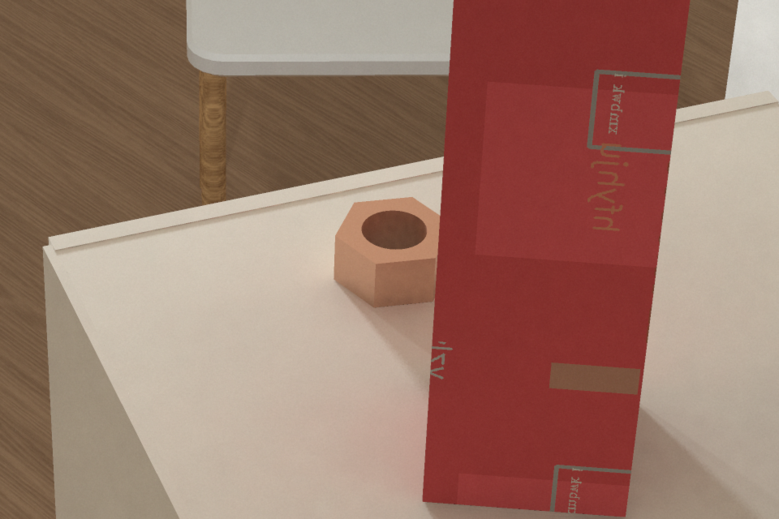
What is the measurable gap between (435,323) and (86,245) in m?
0.202

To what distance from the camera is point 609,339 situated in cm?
84.4

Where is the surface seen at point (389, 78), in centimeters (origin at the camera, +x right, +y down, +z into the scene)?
(-0.1, -25.7, 378.0)

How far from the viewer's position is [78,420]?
100.0 centimetres

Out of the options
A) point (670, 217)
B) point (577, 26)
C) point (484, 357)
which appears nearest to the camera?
point (577, 26)

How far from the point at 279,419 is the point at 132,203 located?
2.612 meters

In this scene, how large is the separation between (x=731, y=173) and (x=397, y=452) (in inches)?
8.60

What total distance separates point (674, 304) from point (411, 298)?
0.321 ft

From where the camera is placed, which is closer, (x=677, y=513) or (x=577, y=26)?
(x=577, y=26)

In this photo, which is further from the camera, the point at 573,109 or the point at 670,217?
the point at 670,217

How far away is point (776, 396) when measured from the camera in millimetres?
943

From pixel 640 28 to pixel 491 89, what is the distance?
0.049 m

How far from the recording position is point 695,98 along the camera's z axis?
3.769 metres

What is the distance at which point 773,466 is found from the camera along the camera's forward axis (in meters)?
0.913

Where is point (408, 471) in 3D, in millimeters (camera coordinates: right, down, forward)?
(6, 72, 904)

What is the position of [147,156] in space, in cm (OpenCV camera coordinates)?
(-32.7, -13.9, 360.2)

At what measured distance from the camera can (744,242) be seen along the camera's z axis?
1.016 meters

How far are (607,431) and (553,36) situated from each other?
15.2 cm

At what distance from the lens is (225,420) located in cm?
92.1

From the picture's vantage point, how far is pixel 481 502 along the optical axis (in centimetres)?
88.9

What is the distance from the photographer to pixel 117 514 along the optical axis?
97.0cm

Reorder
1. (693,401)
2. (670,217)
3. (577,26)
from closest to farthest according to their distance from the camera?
(577,26), (693,401), (670,217)

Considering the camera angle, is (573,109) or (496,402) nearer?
(573,109)
